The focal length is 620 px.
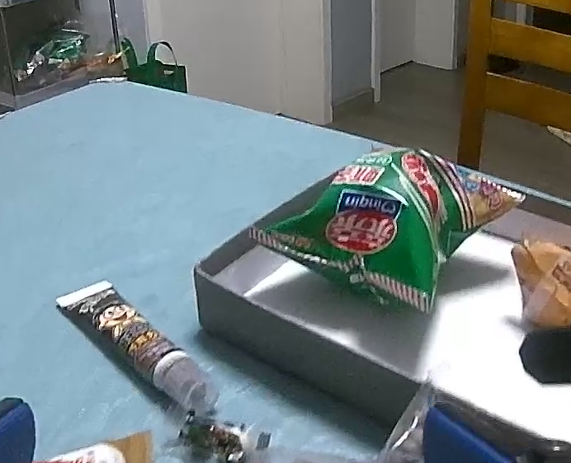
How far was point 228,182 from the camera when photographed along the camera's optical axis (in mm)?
492

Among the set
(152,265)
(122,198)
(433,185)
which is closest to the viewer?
(433,185)

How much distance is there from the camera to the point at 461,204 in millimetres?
340

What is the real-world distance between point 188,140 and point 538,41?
2.636 feet

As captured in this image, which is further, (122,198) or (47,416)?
(122,198)

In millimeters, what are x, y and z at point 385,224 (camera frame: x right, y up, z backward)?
(52, 4, -318)

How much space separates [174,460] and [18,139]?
1.505ft

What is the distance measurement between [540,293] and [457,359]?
0.06m

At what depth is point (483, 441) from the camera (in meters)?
0.11

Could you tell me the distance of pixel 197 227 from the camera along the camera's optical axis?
43.3 cm

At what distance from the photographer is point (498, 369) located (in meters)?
0.30

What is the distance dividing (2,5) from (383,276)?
49.14 inches

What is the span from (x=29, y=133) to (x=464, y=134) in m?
0.88

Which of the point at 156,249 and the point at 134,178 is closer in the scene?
the point at 156,249

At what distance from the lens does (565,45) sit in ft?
3.38

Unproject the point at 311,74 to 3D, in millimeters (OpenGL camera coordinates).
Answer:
(119, 677, -2592)

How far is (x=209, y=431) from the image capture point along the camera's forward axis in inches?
10.07

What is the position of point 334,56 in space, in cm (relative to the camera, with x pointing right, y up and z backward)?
(22.4, 76.8, -261.9)

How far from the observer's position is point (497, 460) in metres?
0.10

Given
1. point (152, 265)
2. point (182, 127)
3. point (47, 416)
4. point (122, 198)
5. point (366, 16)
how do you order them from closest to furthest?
point (47, 416), point (152, 265), point (122, 198), point (182, 127), point (366, 16)

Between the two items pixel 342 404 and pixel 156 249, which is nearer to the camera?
pixel 342 404

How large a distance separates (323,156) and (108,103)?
0.951 feet

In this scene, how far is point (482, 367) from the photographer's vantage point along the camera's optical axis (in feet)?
0.99
